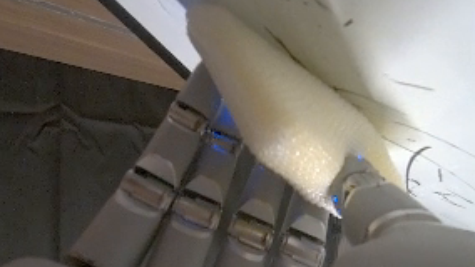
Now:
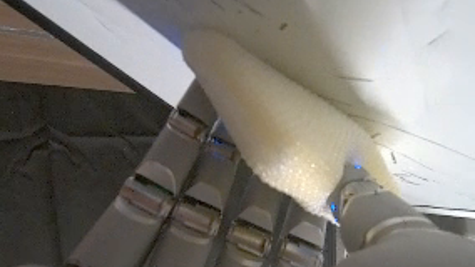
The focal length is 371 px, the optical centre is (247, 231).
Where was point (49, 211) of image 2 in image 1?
[53, 188]
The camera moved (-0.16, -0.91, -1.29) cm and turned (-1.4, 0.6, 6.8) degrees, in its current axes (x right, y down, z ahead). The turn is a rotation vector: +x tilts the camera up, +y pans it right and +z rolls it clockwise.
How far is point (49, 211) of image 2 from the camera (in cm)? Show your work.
Same point in image 1: (53, 188)
Lens distortion: small
With the camera's turn undone = (53, 188) rotated by (1.4, -0.6, -6.8) degrees = (43, 202)
Shift in y = 202 − 211 = -9 px, too small to triangulate
Depth ≈ 60.8 cm
